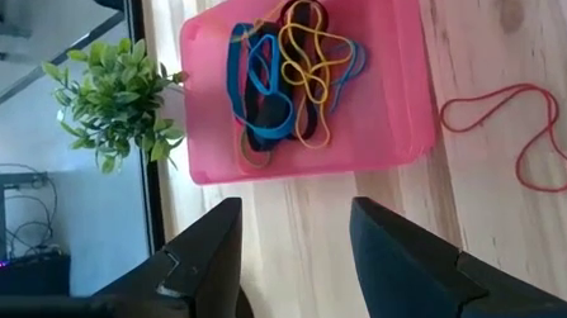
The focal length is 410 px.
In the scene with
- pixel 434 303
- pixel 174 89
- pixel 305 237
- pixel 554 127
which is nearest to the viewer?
pixel 434 303

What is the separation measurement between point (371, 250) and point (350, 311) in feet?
1.103

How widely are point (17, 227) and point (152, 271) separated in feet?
11.342

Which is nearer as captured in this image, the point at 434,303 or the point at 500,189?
the point at 434,303

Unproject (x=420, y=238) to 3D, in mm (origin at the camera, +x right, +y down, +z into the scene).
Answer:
(27, 16, 82)

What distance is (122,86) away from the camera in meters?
0.446

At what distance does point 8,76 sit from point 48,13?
868 millimetres

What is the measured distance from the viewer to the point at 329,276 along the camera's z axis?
16.35 inches

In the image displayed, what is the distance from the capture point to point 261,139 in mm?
438

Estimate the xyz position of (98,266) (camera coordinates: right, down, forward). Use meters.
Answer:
(-1.136, 0.660, 2.478)

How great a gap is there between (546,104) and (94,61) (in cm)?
43.8

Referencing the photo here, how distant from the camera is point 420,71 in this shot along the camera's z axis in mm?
328

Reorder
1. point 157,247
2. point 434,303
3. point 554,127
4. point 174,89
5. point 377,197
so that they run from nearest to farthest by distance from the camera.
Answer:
point 434,303 < point 554,127 < point 377,197 < point 174,89 < point 157,247

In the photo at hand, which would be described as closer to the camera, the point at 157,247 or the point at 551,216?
the point at 551,216

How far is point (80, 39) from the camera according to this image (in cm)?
260.8

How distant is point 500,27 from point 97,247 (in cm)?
262.2

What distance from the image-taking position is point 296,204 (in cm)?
44.2

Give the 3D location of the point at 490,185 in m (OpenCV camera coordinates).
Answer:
(0.159, 0.020, 0.322)

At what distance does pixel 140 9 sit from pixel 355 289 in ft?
1.684

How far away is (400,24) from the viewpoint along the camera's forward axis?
0.298 metres

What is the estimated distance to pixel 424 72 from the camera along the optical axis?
338 mm

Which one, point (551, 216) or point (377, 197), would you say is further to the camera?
point (377, 197)

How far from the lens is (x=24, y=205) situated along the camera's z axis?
9.624 ft
